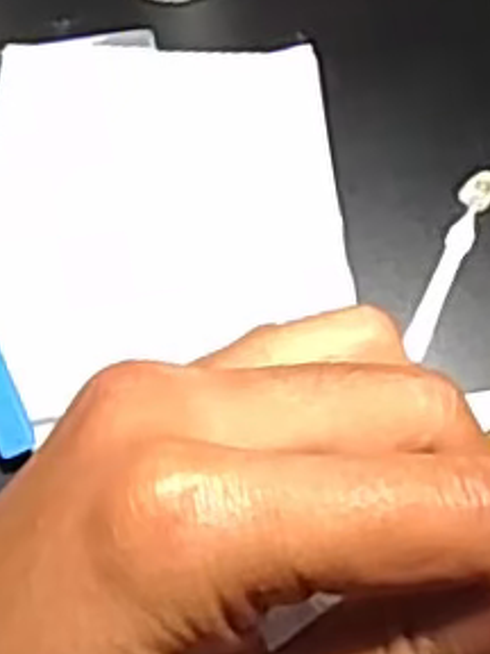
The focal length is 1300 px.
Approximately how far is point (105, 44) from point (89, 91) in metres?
0.014

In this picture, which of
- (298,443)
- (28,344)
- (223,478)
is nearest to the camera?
(223,478)

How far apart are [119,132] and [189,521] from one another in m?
0.179

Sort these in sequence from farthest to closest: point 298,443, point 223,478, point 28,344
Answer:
1. point 28,344
2. point 298,443
3. point 223,478

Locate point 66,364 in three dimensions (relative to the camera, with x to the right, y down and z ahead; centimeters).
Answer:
(-4.3, 0.9, 31.2)

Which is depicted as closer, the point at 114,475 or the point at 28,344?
the point at 114,475

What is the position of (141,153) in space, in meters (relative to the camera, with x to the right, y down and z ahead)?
(-0.027, -0.045, 0.337)

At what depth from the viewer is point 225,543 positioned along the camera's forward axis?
0.178m

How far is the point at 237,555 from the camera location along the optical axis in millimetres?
178

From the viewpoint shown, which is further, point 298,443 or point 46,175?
point 46,175

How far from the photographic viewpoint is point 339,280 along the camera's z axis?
308 mm

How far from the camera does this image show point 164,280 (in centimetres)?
32.4

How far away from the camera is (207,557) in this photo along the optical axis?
6.99 inches

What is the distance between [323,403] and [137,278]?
0.411 ft

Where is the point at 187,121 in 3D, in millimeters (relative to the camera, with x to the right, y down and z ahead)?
(-15, -53, 338)

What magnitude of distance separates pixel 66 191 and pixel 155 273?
3.2 centimetres

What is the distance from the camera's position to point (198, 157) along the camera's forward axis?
335mm

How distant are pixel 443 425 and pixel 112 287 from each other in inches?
5.14

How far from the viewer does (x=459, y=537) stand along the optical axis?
0.598 ft

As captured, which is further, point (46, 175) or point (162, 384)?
point (46, 175)

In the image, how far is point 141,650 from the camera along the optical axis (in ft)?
0.596

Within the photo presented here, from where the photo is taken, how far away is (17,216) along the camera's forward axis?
0.329 meters

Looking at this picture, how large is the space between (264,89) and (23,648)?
18.9 cm
